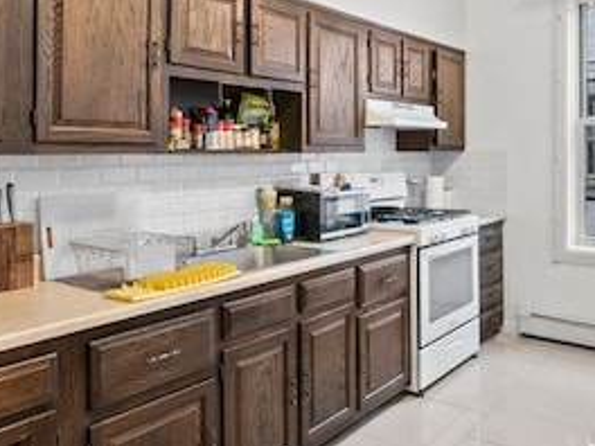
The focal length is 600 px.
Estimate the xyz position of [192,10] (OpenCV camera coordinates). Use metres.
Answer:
(-0.43, -0.91, 2.53)

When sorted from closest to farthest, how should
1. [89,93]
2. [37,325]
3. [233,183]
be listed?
[37,325], [89,93], [233,183]

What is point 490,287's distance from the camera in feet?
14.1

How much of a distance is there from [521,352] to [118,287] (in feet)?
9.54

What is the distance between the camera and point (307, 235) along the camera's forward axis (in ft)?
10.6

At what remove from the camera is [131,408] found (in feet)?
6.98

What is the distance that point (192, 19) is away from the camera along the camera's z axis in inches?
99.9

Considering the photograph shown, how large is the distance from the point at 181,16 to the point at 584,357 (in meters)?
3.35

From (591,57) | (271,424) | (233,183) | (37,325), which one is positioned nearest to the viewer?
(37,325)

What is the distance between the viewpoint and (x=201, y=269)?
2423 mm

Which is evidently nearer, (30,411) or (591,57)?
(30,411)

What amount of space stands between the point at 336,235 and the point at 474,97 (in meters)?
1.99

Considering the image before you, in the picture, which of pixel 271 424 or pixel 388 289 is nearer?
pixel 271 424

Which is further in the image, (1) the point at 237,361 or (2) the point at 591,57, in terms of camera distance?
(2) the point at 591,57

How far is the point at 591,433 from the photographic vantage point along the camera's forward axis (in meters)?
2.96

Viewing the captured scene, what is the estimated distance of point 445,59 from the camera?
425 cm

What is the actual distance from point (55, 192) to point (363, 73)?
181 cm

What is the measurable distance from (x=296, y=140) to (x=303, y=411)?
4.24 ft

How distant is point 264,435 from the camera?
2.62m

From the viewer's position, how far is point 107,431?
206 centimetres

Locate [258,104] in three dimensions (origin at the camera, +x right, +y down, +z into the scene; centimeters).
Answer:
(-18, -61, 303)

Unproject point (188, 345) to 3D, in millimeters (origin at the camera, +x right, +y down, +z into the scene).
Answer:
(-363, 414, 2270)

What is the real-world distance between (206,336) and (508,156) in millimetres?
2958
